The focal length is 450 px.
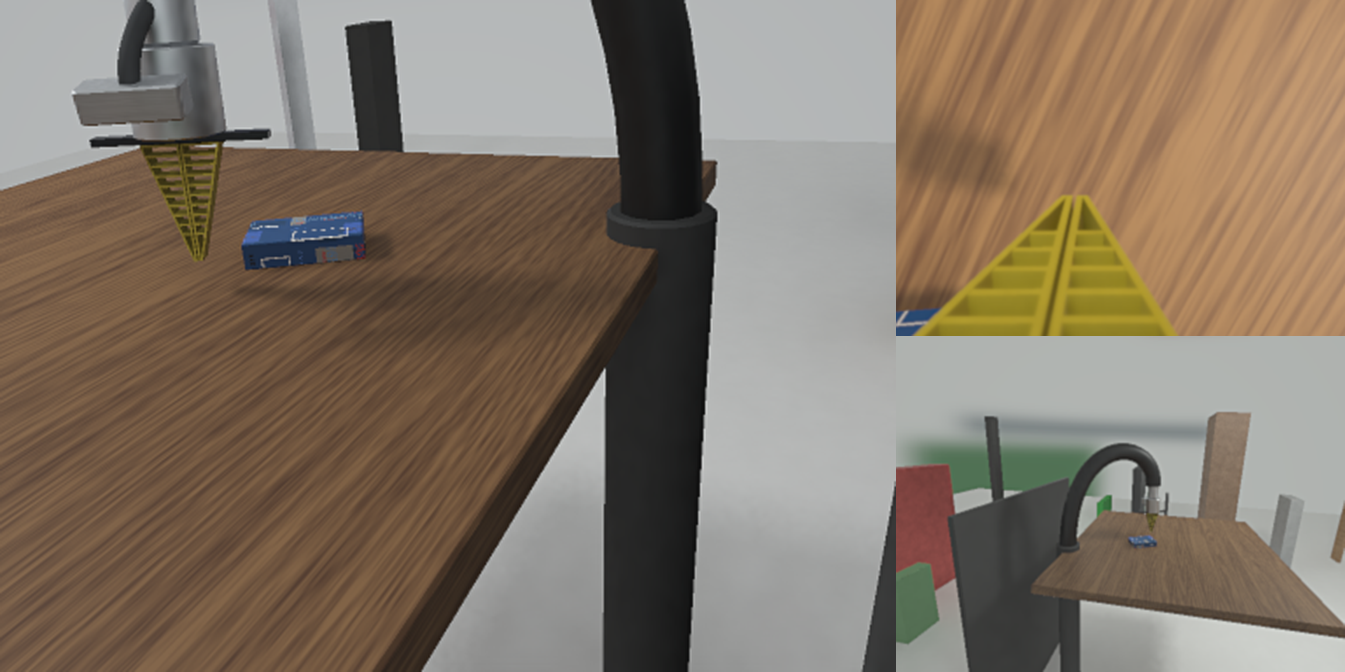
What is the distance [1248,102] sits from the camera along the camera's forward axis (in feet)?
0.461

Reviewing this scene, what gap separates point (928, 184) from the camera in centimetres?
14.3

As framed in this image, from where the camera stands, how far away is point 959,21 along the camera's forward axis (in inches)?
5.08

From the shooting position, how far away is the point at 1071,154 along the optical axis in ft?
0.468

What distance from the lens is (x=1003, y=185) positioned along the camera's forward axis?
145 mm

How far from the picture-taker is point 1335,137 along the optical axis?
14.5 cm

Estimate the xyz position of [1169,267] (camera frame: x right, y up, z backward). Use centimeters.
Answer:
(1.6, -3.3, -15.6)

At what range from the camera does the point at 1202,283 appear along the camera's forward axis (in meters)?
0.158

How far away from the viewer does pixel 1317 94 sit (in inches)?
5.55

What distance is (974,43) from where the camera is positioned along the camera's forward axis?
0.131 meters
